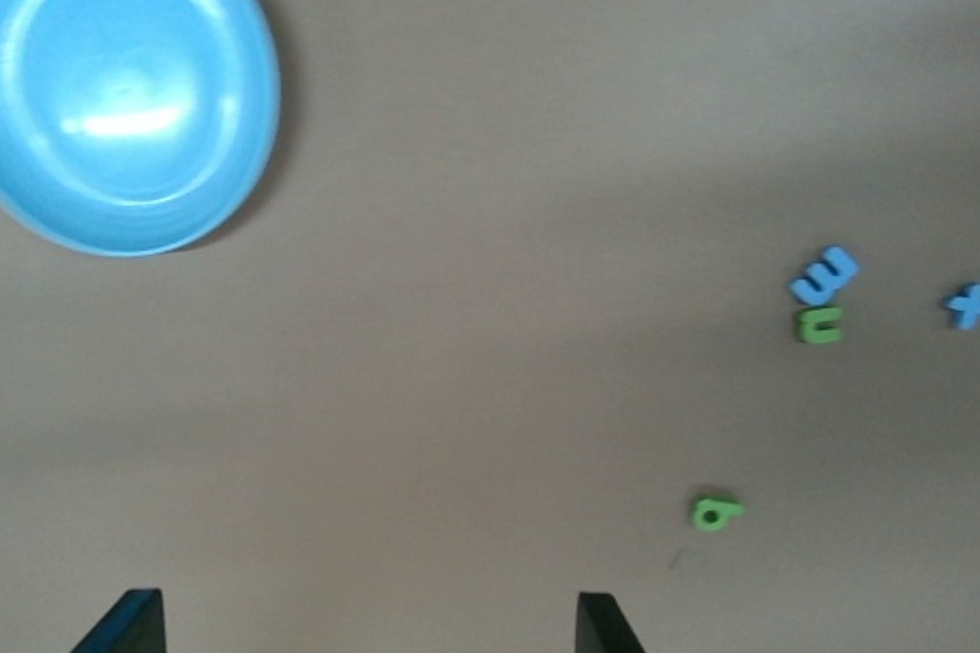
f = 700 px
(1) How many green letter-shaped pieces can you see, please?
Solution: Two green pieces.
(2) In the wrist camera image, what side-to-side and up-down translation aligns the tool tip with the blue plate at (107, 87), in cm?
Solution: The move is 17.8 centimeters left and 21.0 centimeters up.
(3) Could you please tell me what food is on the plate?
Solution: There is no food on the plate; the part in view is empty.
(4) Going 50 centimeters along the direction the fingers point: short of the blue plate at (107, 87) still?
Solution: nope
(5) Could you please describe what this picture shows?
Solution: A shiny blue plate and a few small blue and green letter-shaped pieces lie on a plain greyish-brown surface, with the dark tips of a gripper visible at the bottom edge.
